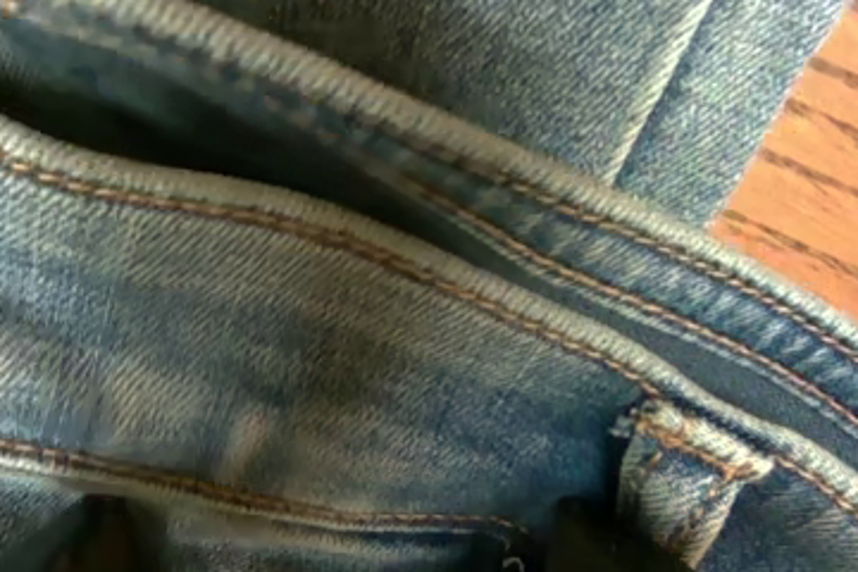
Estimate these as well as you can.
[request] The denim located at (280,313) within 8 cm of the fingers' ends?
1) No 2) Yes
[reply] 2) Yes
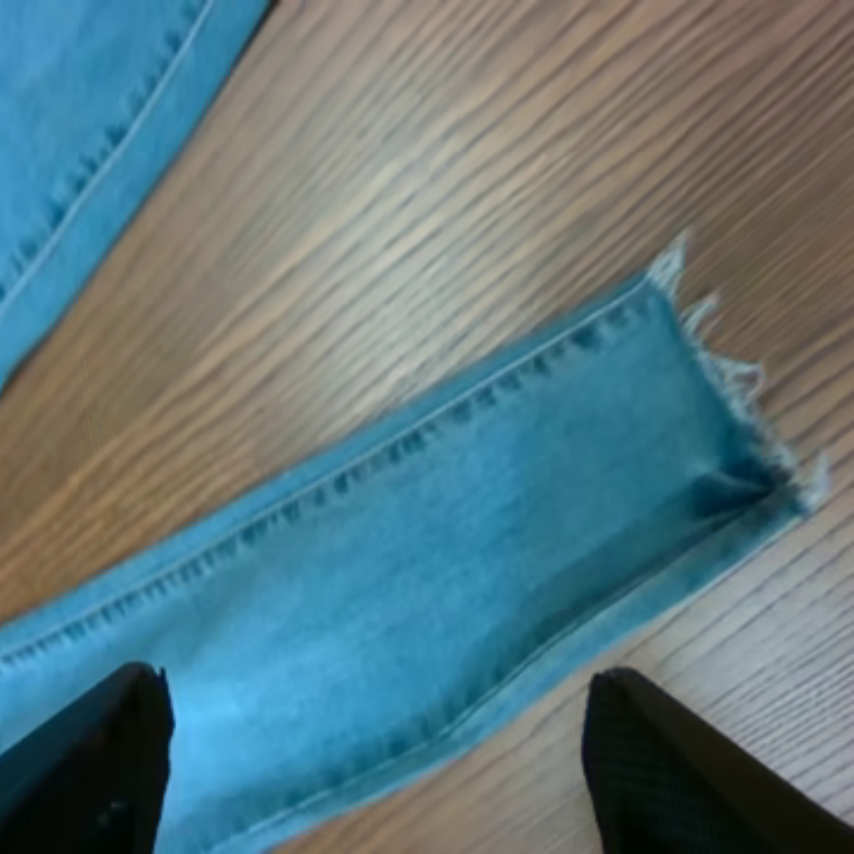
[request] The denim located at (378,603) within 50 cm of the fingers' ends?
1) Yes 2) No
[reply] 1) Yes
